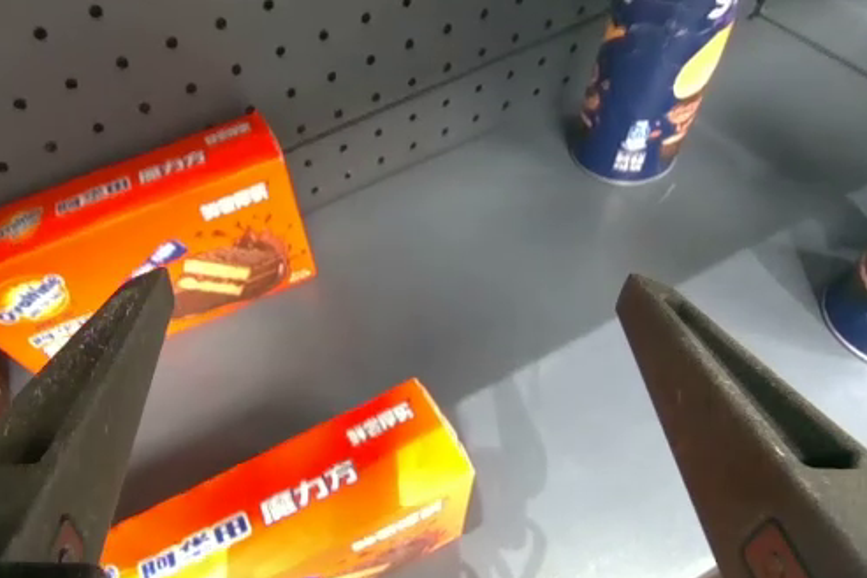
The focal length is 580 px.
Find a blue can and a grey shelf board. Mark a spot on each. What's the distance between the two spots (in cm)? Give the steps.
Blue can: pixel (669, 34), depth ≈ 28.2 cm
Grey shelf board: pixel (477, 253), depth ≈ 35.6 cm
Gap in the image plane ≈ 12.6 cm
Depth gap = 35.6 − 28.2 = 7.4 cm
Total distance = √(gap in the image plane² + depth gap²) = √(12.6² + 7.4²) = 14.6 cm
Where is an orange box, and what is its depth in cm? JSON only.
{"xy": [187, 209], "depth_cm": 27.8}
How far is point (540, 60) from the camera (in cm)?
37.9
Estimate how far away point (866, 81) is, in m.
0.422
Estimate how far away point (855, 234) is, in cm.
34.6
